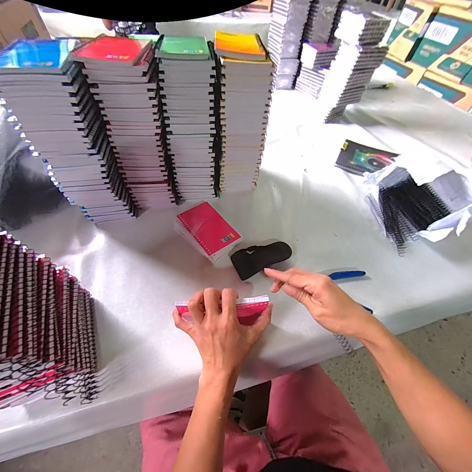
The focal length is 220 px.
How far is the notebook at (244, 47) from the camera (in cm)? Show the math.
Opposite edges: (214, 45), (267, 50)
True size ≈ 9.3 cm
Size in the image = √((267 − 214)² + (50 − 45)²) = 53 px
Distance from the camera = focal length × true size ÷ size in the image = 220 × 9.3 ÷ 53 = 38.6 cm
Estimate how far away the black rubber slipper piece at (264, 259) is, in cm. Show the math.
Opposite edges: (235, 270), (287, 244)
True size ≈ 11.8 cm
Size in the image = √((287 − 235)² + (270 − 244)²) = 58 px
Distance from the camera = focal length × true size ÷ size in the image = 220 × 11.8 ÷ 58 = 44.8 cm
